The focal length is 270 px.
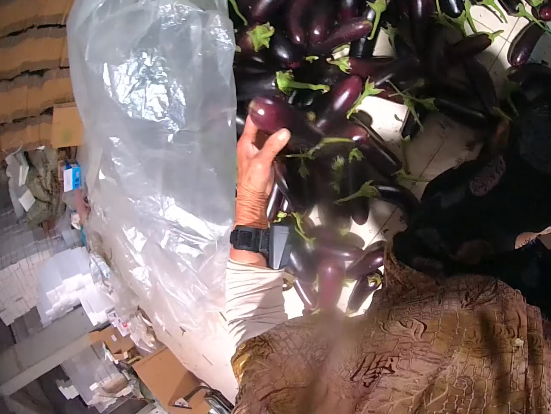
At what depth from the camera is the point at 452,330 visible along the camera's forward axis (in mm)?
204

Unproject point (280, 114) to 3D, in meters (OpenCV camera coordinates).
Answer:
(0.004, -0.129, 0.357)

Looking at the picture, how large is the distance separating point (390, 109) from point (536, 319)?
57.3cm

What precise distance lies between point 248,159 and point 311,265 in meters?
0.481

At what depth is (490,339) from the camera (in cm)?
16.8

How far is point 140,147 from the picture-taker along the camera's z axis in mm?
474

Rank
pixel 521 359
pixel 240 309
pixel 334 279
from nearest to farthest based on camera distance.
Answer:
pixel 521 359, pixel 240 309, pixel 334 279

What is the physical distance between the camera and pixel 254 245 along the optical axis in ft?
1.279

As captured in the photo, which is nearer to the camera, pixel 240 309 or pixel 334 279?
pixel 240 309

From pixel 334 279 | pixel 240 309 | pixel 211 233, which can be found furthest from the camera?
pixel 334 279

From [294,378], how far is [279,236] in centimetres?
21.0

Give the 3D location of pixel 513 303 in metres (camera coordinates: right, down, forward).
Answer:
(0.254, 0.111, 0.187)

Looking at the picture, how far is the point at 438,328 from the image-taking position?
21.2cm

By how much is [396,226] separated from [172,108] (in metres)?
0.597

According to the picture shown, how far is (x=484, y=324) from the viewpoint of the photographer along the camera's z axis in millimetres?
192

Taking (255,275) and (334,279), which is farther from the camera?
(334,279)

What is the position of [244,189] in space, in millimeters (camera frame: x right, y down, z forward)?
(-47, -26, 397)

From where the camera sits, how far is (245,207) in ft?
1.312

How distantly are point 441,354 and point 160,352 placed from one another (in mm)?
2607

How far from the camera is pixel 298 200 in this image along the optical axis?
0.721m

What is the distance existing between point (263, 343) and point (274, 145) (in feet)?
0.865

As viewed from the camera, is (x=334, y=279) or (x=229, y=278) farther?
(x=334, y=279)

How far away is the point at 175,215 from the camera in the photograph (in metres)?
0.564
